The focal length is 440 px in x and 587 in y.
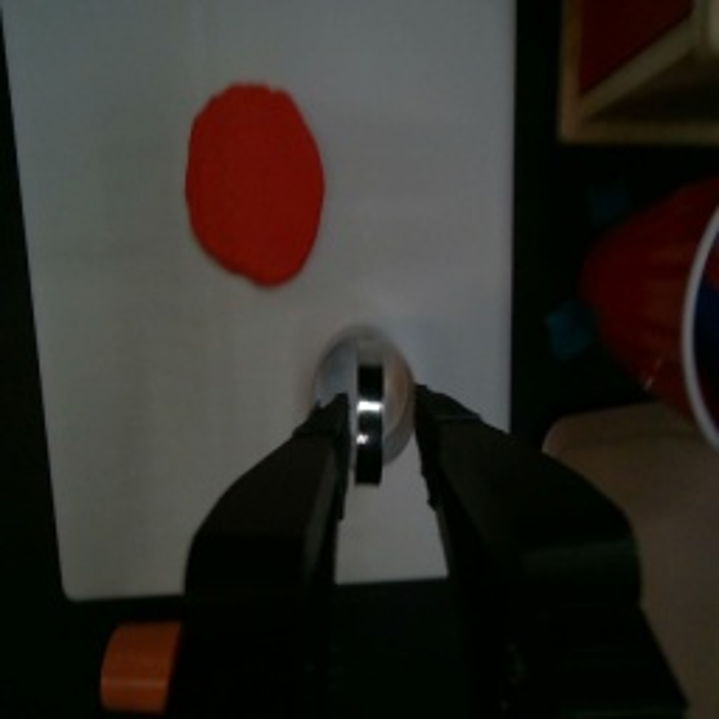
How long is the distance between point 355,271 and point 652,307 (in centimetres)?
14.4

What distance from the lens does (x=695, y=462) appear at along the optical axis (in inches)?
10.82

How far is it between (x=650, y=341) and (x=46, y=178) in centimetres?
30.5

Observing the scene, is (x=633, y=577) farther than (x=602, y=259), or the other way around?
(x=602, y=259)

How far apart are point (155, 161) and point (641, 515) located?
1.091ft

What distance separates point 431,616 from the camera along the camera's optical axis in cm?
28.1

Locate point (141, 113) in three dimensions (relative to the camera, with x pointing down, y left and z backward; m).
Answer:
(-0.099, 0.117, -0.234)

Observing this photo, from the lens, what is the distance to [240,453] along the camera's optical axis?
0.856 feet

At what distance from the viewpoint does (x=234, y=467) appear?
26.2 centimetres

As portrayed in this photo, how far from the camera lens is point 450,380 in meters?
0.262

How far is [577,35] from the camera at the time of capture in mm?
236

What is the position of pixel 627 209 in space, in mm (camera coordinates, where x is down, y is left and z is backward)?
(-66, -157, -255)

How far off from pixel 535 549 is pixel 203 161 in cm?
22.5

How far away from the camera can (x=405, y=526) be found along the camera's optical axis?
0.271m

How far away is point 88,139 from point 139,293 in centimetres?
6.6

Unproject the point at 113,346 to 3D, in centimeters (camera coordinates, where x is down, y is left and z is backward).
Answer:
(-0.5, 14.0, -24.9)

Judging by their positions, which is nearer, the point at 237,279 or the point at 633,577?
the point at 633,577

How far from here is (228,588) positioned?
2.75 inches

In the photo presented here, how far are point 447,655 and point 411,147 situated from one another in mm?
239

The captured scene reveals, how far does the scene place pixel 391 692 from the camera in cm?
28.6
